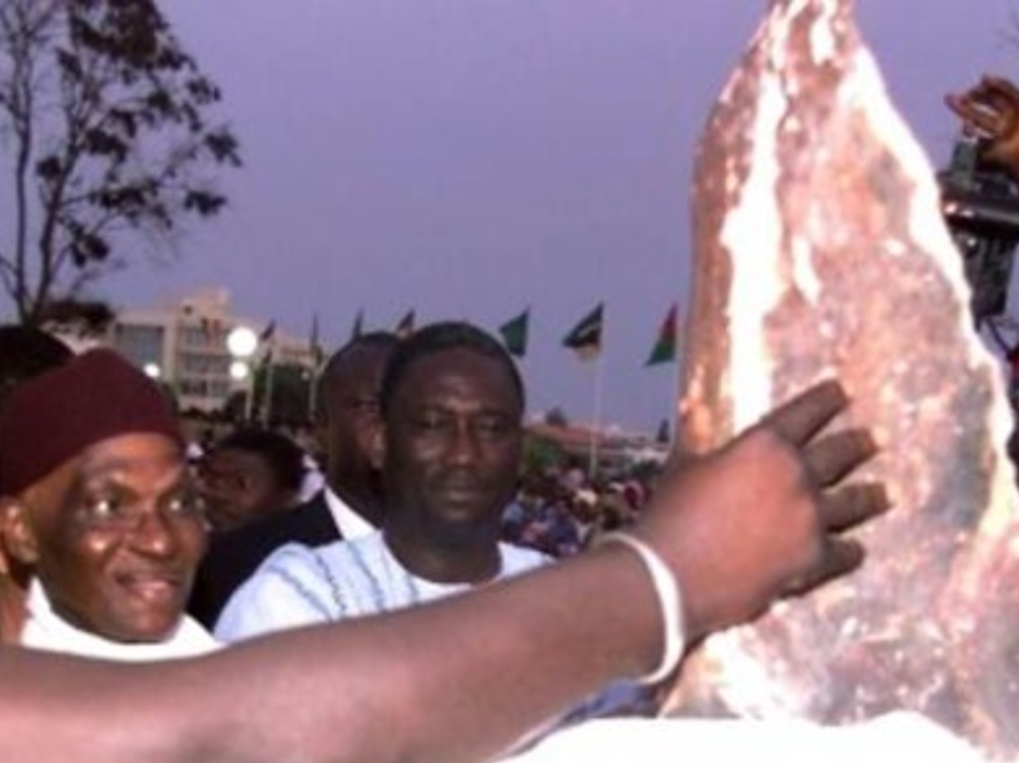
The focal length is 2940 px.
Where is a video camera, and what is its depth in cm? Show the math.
Position in the image: (991, 223)
Endpoints: (970, 131), (1007, 307)
Size in the image = sqrt((1007 - 970)**2 + (307 - 131)**2) = 180 px
Actual size ~ 15.1 cm
Depth = focal length * actual size / size in the image = 2940 * 15.1 / 180 = 246.6 cm
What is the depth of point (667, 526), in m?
1.92
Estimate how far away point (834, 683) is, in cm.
205.7
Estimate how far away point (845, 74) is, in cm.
206.4
